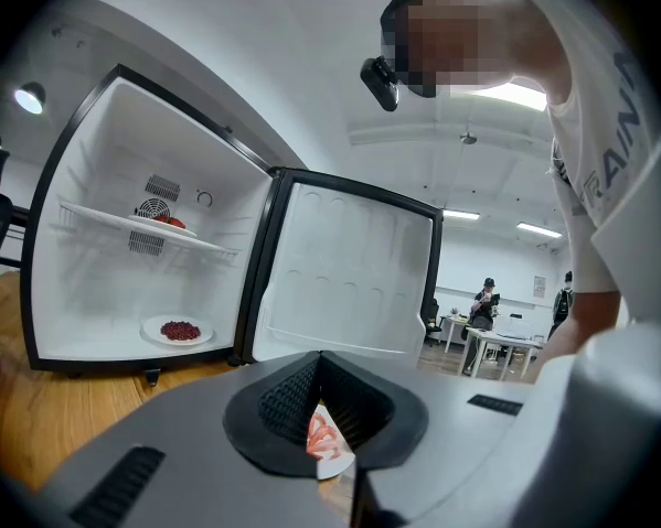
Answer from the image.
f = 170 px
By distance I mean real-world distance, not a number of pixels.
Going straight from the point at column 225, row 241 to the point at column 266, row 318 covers 244 millimeters.
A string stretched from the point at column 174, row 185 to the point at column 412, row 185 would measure 4041 millimeters.
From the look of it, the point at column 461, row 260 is 3905 millimeters from the camera.
